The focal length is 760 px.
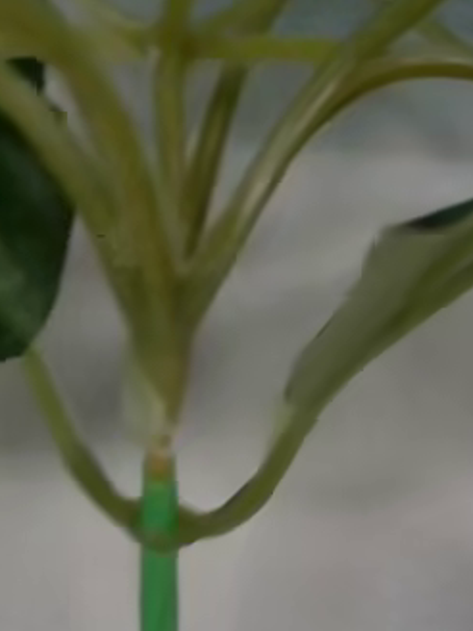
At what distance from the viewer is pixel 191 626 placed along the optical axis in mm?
104

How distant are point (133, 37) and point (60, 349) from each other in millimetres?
39

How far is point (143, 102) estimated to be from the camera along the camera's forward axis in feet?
0.291

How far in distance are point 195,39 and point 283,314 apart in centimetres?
3.5

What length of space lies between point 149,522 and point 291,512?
1.9 cm

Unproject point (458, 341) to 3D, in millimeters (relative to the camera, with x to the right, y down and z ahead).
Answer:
(28, 3, 96)

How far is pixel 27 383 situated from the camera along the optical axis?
9.7 cm

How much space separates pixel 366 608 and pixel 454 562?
0.013 metres

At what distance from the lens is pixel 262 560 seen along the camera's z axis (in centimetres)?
10.2

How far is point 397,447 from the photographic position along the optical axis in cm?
9.8

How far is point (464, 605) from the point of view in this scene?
10.3 centimetres

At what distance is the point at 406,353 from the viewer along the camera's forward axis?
96 millimetres

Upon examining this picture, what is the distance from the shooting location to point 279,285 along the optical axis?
0.310 feet

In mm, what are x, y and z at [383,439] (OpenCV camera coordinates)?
(19, 16, 98)

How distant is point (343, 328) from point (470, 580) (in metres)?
0.039

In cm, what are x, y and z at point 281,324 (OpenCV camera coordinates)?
(0.6, 0.1, 9.5)

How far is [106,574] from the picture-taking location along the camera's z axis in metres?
0.103

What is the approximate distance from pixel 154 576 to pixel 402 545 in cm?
3.3
